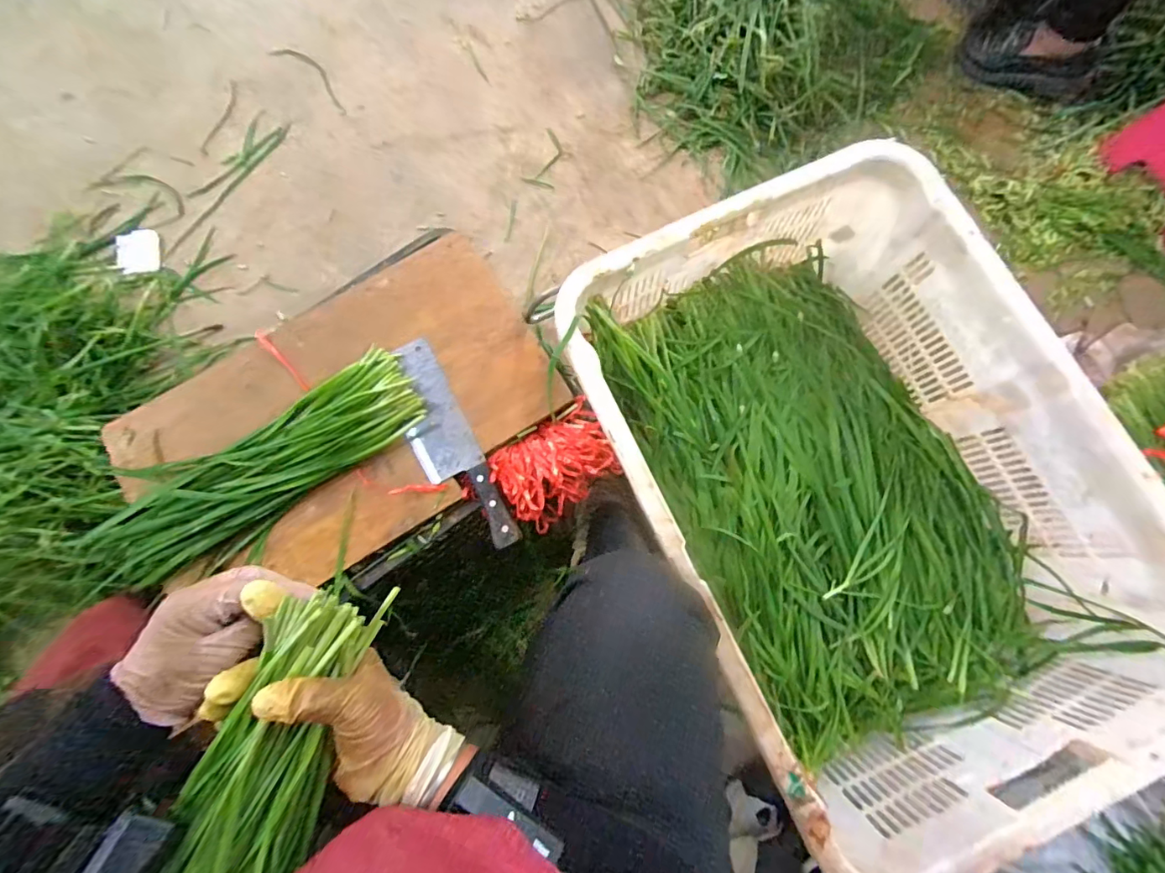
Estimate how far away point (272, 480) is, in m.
0.545
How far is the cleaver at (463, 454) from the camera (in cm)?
57.5
